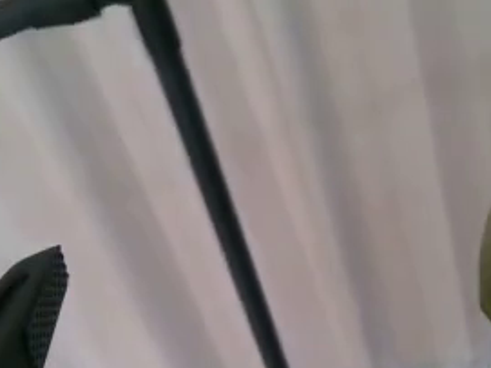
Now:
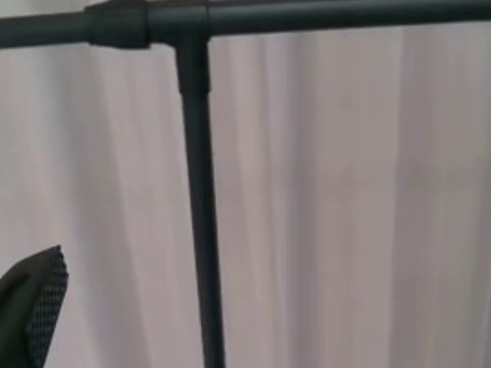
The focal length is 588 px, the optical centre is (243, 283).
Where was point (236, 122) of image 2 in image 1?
[239, 74]
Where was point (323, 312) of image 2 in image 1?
[379, 250]
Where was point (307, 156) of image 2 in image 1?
[322, 90]
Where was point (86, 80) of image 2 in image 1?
[73, 72]
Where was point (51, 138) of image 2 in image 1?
[56, 142]
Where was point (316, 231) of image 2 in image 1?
[351, 167]
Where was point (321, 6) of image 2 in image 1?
out of view
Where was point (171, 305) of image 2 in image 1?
[221, 280]
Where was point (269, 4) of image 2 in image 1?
out of view
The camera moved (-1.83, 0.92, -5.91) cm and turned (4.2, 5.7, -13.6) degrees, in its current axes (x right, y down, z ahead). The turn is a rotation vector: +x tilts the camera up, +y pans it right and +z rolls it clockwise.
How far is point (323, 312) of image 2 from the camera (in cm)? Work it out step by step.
Match in image 1: (379, 250)
Lens distortion: small
With the camera's turn undone = (379, 250) rotated by (-4.2, -5.7, 13.6) degrees = (318, 318)
Disparity in y = 318 − 312 = 6 px, too small to triangulate
Depth by eye ≈ 130.0 cm
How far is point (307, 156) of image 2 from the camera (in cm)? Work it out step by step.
Match in image 1: (322, 90)
Lens distortion: small
With the camera's turn undone = (322, 90) rotated by (-4.2, -5.7, 13.6) degrees = (299, 155)
Disparity in x = 299 − 307 = -8 px, too small to triangulate
Depth by eye ≈ 109.7 cm
